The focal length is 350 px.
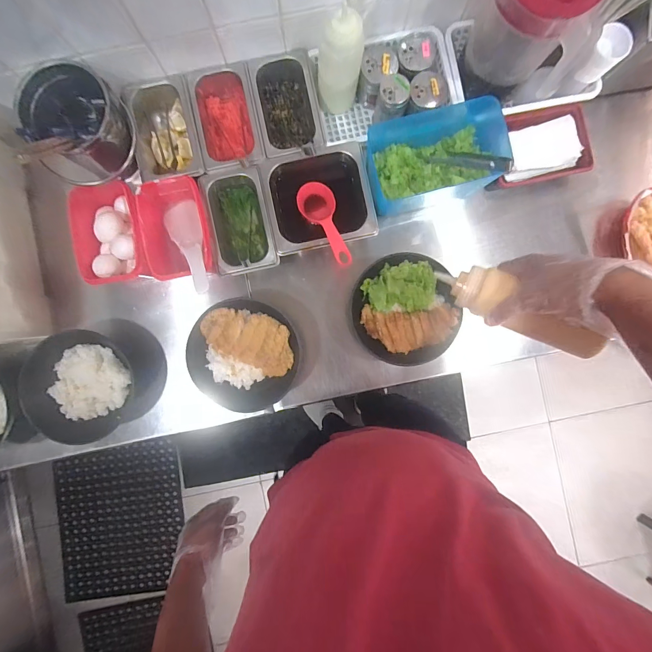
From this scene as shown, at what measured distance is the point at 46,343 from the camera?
22.55 inches

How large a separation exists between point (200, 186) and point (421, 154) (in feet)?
1.274

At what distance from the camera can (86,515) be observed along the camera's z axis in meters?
1.385

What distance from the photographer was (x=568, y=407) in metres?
1.466

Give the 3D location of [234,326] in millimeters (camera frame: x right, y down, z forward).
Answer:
(-152, 1, 580)

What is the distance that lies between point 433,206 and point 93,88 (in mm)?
601

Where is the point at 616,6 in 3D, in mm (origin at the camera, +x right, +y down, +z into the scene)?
(393, -431, 470)

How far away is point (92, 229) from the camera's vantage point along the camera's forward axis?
1.900 feet

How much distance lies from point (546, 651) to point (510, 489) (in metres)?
1.518

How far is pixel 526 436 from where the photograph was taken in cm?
143.0

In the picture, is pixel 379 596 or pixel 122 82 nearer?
pixel 379 596

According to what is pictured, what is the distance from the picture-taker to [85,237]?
0.565m

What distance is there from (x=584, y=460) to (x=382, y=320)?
143.8cm

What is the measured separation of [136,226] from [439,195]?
1.763 feet

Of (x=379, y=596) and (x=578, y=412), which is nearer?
(x=379, y=596)

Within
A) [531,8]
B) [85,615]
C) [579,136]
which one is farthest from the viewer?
[85,615]

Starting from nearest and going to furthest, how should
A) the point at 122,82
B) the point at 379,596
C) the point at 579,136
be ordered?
the point at 379,596 < the point at 122,82 < the point at 579,136

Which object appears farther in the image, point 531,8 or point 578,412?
point 578,412

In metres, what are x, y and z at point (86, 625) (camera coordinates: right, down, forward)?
(-0.916, 1.143, 1.330)

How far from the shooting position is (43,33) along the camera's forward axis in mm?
491

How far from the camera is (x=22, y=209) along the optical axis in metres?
0.608

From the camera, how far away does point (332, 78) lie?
553mm

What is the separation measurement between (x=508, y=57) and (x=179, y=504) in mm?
1675
